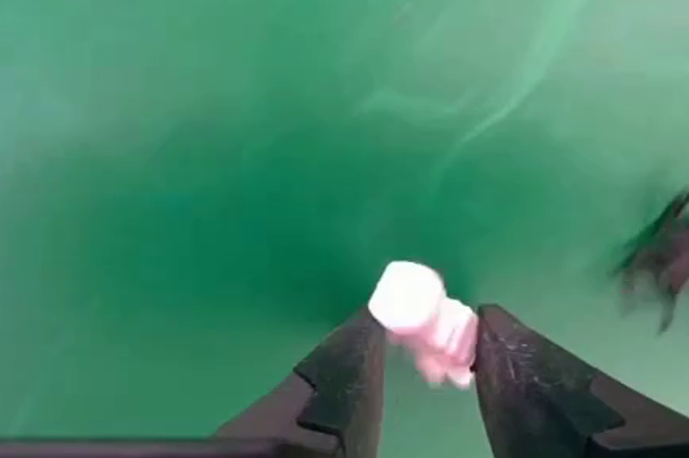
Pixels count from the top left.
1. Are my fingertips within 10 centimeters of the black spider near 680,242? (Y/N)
Y.
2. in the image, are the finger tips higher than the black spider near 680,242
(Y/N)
N.
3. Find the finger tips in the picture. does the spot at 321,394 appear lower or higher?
Lower.
